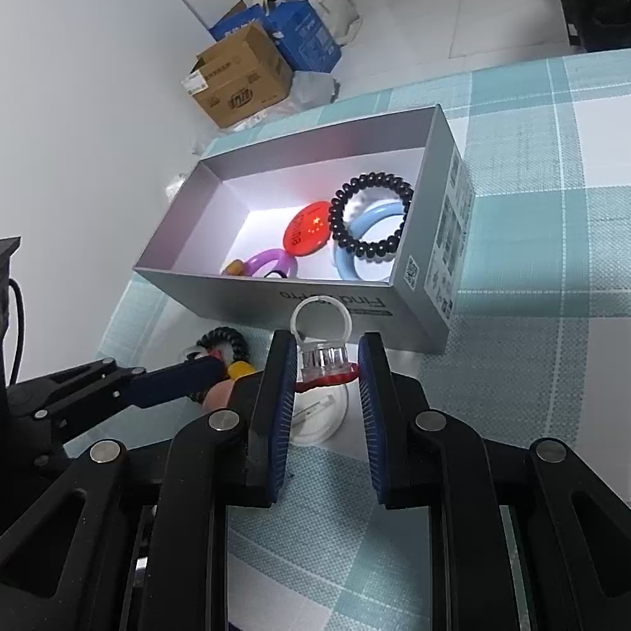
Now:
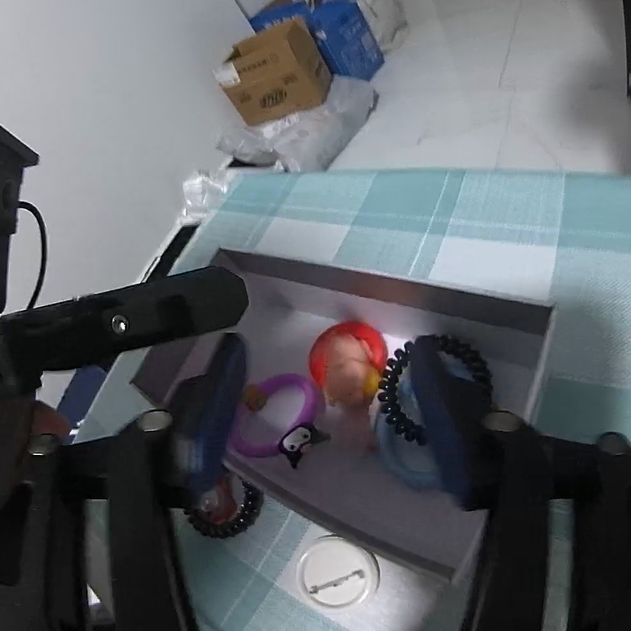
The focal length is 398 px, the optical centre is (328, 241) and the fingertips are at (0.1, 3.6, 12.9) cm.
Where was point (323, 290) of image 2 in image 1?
[280, 171]
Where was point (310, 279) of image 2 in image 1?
[269, 165]
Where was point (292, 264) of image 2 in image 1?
[255, 152]
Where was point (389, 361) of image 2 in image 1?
[332, 200]
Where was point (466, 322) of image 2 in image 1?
[387, 153]
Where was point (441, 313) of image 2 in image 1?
[366, 151]
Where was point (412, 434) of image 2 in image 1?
[360, 250]
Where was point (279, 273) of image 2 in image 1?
[247, 169]
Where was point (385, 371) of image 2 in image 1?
[331, 208]
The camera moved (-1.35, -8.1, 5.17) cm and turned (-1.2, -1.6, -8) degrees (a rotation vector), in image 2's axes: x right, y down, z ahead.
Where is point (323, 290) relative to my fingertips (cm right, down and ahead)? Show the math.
Same point in image 1: (280, 171)
Lens distortion: small
Without the rotation = (280, 171) rotated by (1.2, 1.6, 8) degrees = (302, 157)
Parallax in y = 157 - 290 = -133 px
Pixels from centre = 157 - 241 = -84 px
Depth = (focal length × move down - pixels from centre × move ahead) / parallax = (398 × (-8.1) - (-84) × 5.17) / (-133) = (-3223.8 - (-434.28)) / (-133) = -2789.52 / (-133) = 21.0 cm
Right of the camera = (x - centre x) × depth / focal length = (323 - 328) × 21.0 / 398 = -0.3 cm
Down from the camera = (y - centre y) × depth / focal length = (290 - 241) × 21.0 / 398 = 2.6 cm
Offset = (right, down, depth) - fingertips = (-0.3, 2.6, 21.0) - (0.1, 3.6, 12.9) = (-0.4, -1.0, 8.1) cm
Would the fingertips close on that exact spot? no
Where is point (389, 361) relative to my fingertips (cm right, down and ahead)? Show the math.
Same point in image 1: (332, 200)
Lens distortion: small
Without the rotation = (332, 200) rotated by (1.2, 1.6, 8) degrees = (349, 193)
Parallax in y = 193 - 361 = -168 px
Pixels from centre = 193 - 241 = -48 px
Depth = (focal length × move down - pixels from centre × move ahead) / parallax = (398 × (-8.1) - (-48) × 5.17) / (-168) = (-3223.8 - (-248.16)) / (-168) = -2975.64 / (-168) = 17.7 cm
Right of the camera ≈ 2.8 cm
Down from the camera ≈ 5.6 cm
Offset = (right, down, depth) - fingertips = (2.8, 5.6, 17.7) - (0.1, 3.6, 12.9) = (2.7, 2.0, 4.8) cm
Would the fingertips close on that exact spot? no
